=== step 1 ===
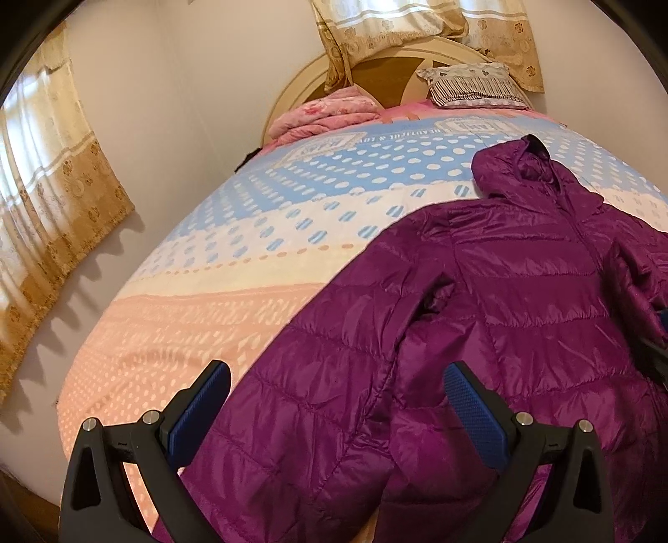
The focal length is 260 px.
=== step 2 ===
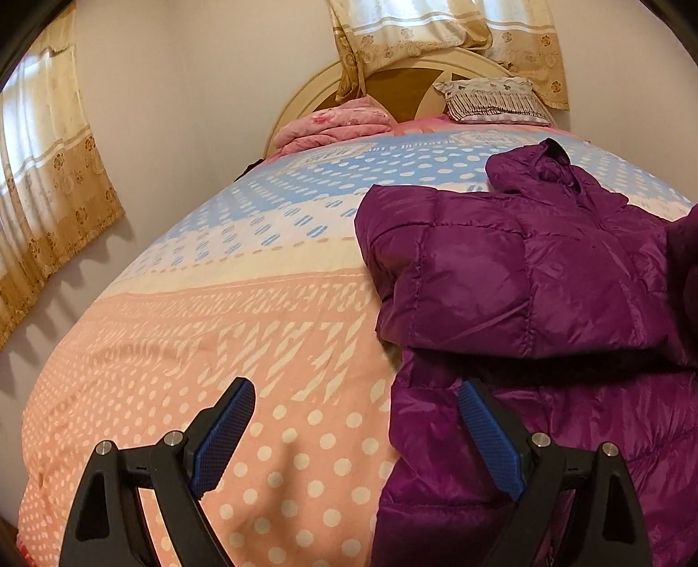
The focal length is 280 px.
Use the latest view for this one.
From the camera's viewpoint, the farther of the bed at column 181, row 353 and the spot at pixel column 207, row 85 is the spot at pixel column 207, row 85.
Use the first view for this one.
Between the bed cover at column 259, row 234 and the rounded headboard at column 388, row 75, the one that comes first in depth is the bed cover.
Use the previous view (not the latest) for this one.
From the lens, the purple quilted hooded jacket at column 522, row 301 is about 17.7 centimeters away.
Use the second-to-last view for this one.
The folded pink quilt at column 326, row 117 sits 107.9 centimeters from the camera.
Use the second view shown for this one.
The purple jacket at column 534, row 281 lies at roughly 11.3 centimeters from the camera.
